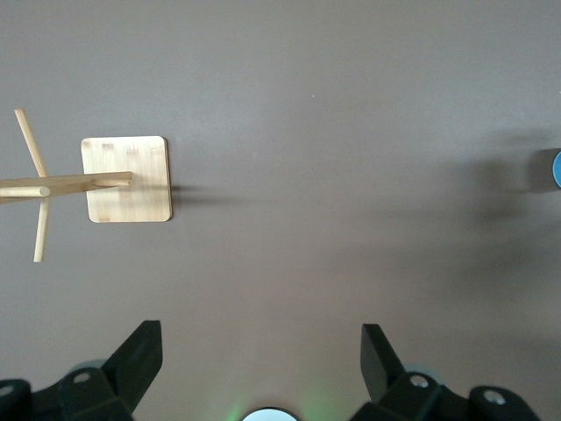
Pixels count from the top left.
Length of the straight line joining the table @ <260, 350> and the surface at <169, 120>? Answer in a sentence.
The table @ <260, 350> and the surface at <169, 120> are 483 millimeters apart.

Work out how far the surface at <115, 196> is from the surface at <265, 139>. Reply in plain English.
Straight-line distance, the surface at <115, 196> to the surface at <265, 139>: 305 millimeters.

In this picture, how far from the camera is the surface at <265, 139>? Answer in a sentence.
The camera's distance to the surface at <265, 139> comes out to 625 millimeters.

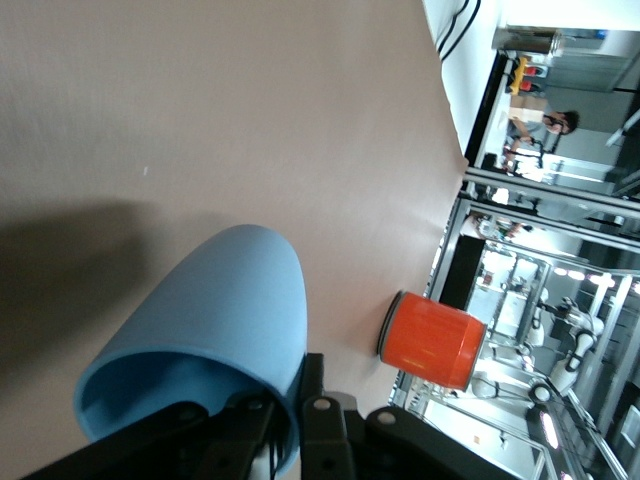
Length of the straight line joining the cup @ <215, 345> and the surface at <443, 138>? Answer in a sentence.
The cup @ <215, 345> and the surface at <443, 138> are 849 millimeters apart.

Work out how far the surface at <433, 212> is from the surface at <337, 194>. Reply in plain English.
Straight-line distance, the surface at <433, 212> to the surface at <337, 194>: 649 millimeters.

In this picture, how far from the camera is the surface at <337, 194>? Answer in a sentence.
The camera's distance to the surface at <337, 194> comes out to 437 millimeters.

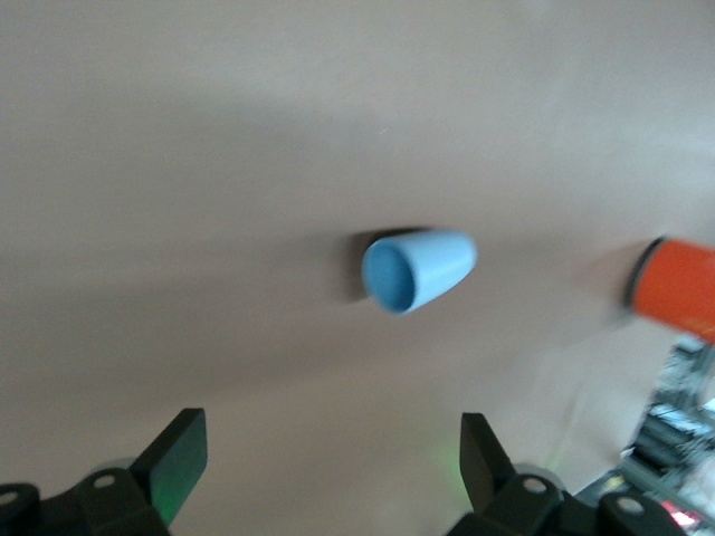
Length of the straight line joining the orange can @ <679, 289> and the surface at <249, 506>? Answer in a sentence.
The orange can @ <679, 289> and the surface at <249, 506> are 852 millimeters apart.

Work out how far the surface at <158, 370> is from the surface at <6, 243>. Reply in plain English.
Straight-line distance, the surface at <158, 370> to the surface at <6, 243>: 144 millimeters.

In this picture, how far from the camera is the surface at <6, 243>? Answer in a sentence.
The camera's distance to the surface at <6, 243> comes out to 271 millimeters.

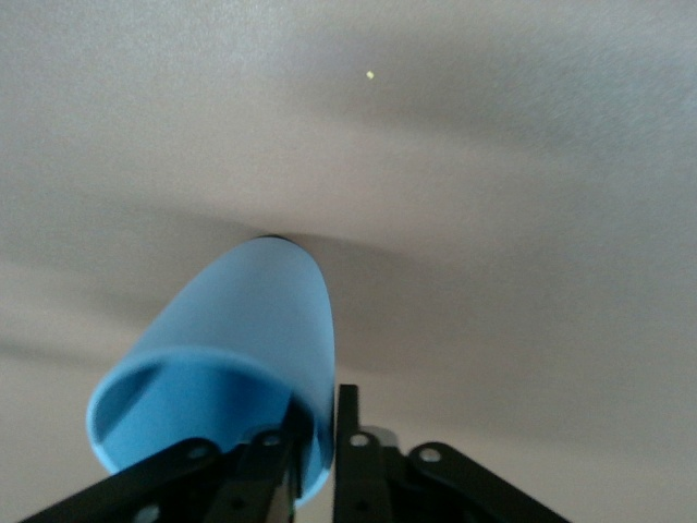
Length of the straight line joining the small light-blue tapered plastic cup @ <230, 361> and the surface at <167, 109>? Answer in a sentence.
The small light-blue tapered plastic cup @ <230, 361> and the surface at <167, 109> are 123 millimeters apart.

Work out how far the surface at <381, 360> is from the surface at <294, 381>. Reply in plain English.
Straight-line distance, the surface at <381, 360> to the surface at <294, 381>: 126 millimeters.

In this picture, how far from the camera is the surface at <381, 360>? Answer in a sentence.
The camera's distance to the surface at <381, 360> comes out to 245 millimeters.

